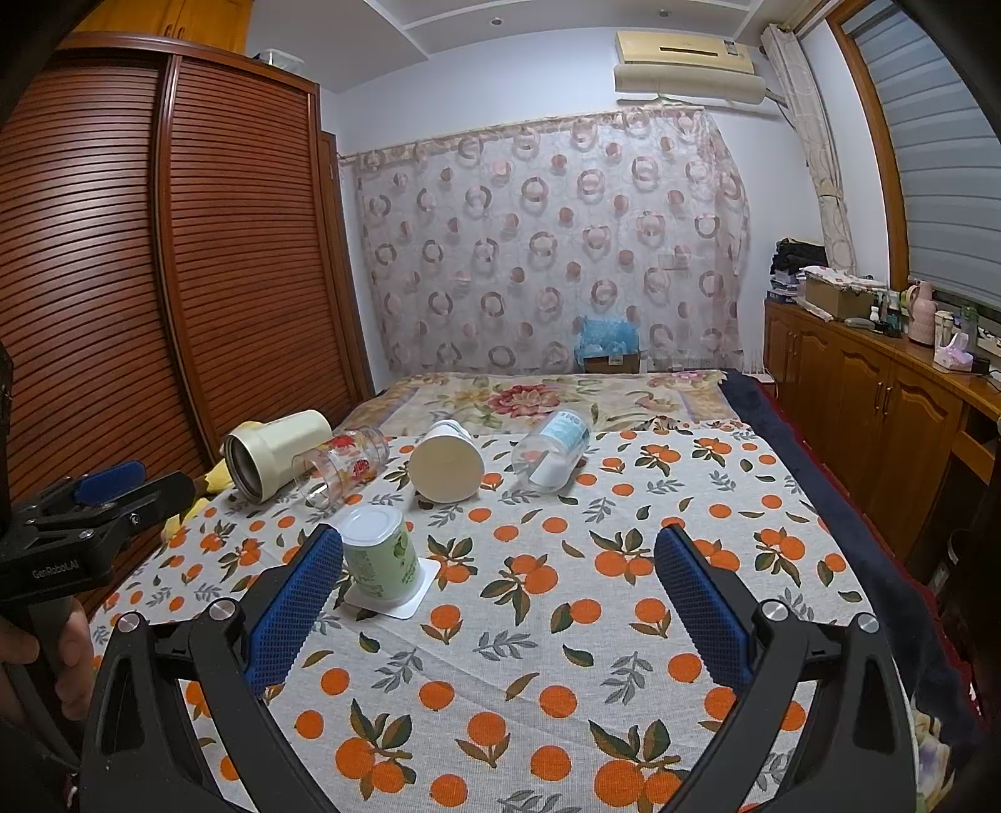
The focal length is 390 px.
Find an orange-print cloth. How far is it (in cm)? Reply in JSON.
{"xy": [547, 673], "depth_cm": 18.8}
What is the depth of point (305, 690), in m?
0.179
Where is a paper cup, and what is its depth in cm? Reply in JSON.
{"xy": [446, 467], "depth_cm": 35.9}
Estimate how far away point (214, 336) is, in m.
0.827
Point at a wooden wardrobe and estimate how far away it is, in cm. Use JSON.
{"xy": [179, 292], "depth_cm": 67.9}
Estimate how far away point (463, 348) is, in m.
2.349
